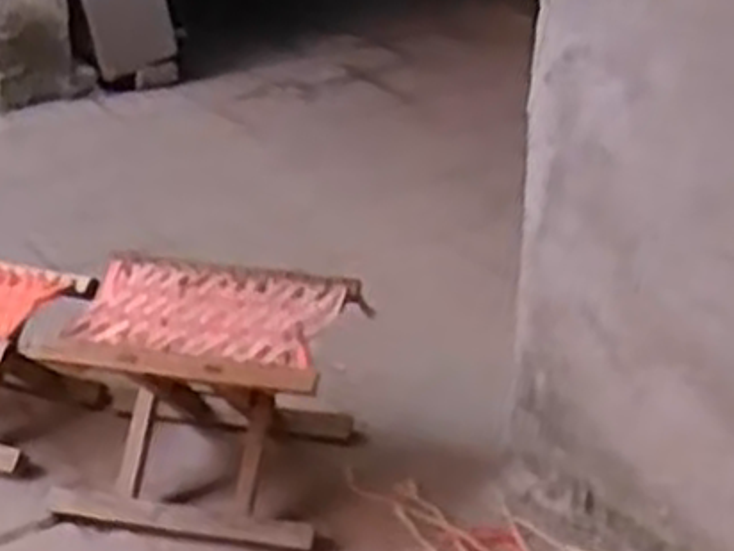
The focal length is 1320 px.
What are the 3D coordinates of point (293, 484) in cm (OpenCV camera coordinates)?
(-9.3, 26.2, 165.2)

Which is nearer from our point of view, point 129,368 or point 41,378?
point 129,368

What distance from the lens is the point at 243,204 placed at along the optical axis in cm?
250.5

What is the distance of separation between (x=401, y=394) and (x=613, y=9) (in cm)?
73.4

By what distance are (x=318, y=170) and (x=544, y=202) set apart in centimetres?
122.4

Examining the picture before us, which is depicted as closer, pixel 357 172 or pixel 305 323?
pixel 305 323

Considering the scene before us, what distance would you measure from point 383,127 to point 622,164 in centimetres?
157.8

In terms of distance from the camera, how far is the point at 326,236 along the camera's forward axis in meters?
2.36

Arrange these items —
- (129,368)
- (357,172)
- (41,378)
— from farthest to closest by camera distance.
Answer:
(357,172) → (41,378) → (129,368)

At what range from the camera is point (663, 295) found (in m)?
1.39

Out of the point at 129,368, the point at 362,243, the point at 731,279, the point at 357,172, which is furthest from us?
the point at 357,172

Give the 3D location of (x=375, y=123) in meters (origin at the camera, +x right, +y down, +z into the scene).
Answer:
(0.017, -0.338, 2.965)

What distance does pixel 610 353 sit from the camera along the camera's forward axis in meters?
1.48

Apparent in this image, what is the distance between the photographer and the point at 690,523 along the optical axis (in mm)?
1445

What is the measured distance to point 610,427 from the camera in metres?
1.50

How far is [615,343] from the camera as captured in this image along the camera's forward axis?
57.88 inches

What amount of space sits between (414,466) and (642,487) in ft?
1.13

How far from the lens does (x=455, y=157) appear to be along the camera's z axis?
2.69 m

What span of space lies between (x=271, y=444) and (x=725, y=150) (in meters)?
0.72

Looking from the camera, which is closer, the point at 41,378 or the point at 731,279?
the point at 731,279

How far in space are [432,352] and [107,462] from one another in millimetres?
549

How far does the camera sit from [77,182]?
259.7cm

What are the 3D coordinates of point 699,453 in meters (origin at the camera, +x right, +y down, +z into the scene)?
(0.353, 0.190, 1.416)
